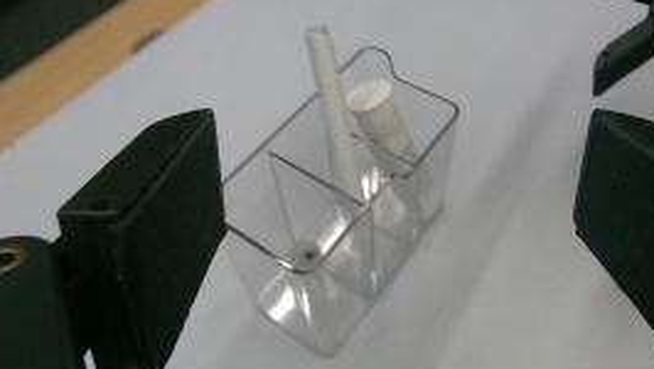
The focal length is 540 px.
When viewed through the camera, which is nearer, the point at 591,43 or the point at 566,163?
the point at 566,163

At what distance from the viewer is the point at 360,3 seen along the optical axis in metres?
0.480

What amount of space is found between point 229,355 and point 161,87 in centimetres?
23.4

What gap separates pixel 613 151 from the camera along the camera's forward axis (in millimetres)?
93

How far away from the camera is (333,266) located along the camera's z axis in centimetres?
22.3

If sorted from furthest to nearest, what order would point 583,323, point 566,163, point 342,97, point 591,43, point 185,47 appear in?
1. point 185,47
2. point 591,43
3. point 566,163
4. point 583,323
5. point 342,97

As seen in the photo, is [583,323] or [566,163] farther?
[566,163]

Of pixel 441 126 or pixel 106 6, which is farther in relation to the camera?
pixel 106 6

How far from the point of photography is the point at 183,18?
1.699 feet

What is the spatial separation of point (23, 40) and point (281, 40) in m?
1.497

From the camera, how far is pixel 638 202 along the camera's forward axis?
8.7 cm

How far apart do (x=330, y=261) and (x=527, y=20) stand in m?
0.332

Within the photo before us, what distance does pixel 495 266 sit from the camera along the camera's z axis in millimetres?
315

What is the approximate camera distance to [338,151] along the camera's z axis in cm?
27.6

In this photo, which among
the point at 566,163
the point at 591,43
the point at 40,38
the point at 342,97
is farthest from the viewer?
the point at 40,38

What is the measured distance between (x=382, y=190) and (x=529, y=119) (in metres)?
0.202

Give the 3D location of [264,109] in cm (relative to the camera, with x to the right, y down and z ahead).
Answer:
(-4.7, -5.8, 41.2)

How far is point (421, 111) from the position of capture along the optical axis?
29.4cm

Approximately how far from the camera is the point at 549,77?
0.402 meters

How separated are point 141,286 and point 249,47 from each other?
0.404m

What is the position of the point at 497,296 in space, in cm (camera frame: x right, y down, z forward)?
(9.9, 6.5, 30.4)

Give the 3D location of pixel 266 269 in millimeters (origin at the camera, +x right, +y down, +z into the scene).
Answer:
(-26, 37, 234)

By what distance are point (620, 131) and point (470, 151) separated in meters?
0.282
